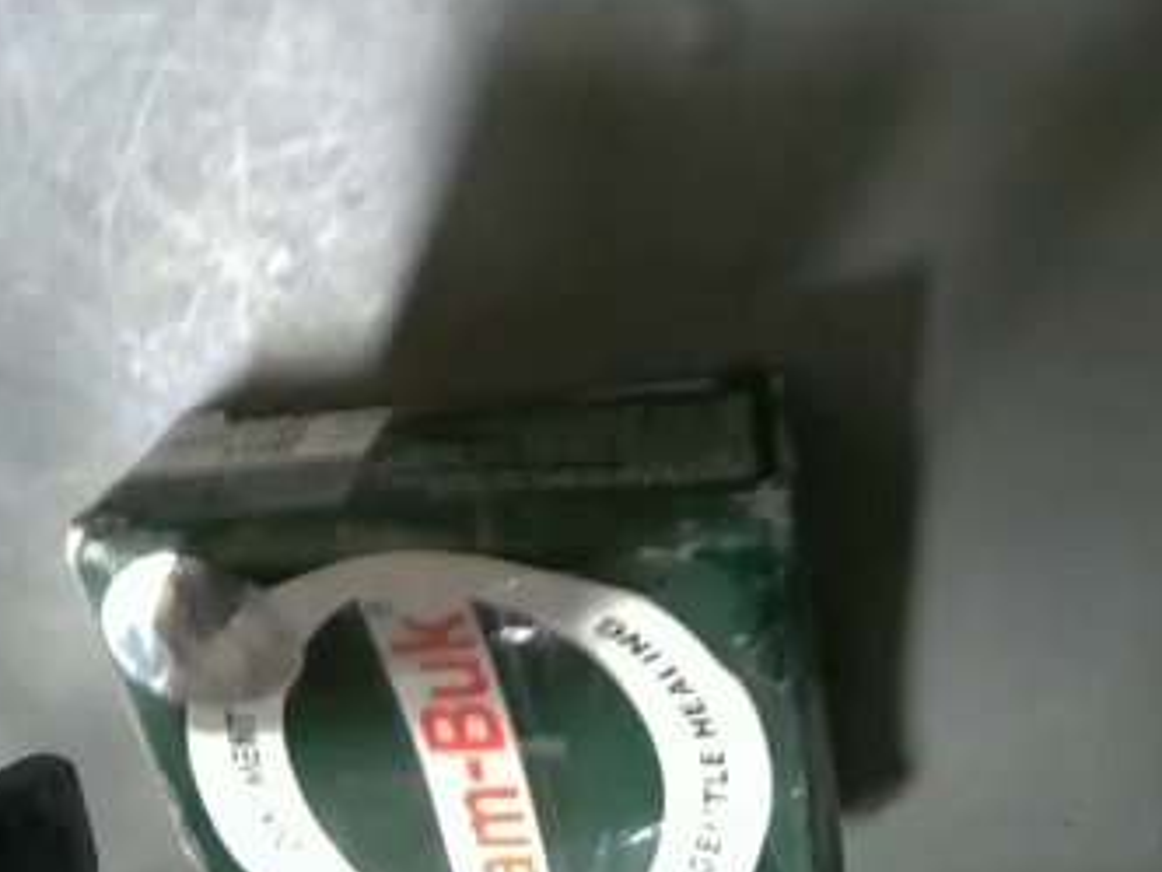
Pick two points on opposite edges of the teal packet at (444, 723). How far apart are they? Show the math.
Physical size ≈ 6.1 cm
Opposite edges: (144, 744), (818, 697)
Apparent size = sqrt((818 - 144)^2 + (744 - 697)^2) = 676 px
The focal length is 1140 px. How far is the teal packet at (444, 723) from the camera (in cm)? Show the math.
Distance from the camera = focal length * physical size / apparent size = 1140 * 6.1 / 676 = 10.3 cm
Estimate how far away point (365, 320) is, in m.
0.110
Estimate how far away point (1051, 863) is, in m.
0.130
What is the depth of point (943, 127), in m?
0.098
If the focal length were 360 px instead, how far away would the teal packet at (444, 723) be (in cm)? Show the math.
Distance from the camera = focal length * physical size / apparent size = 360 * 6.1 / 676 = 3.2 cm
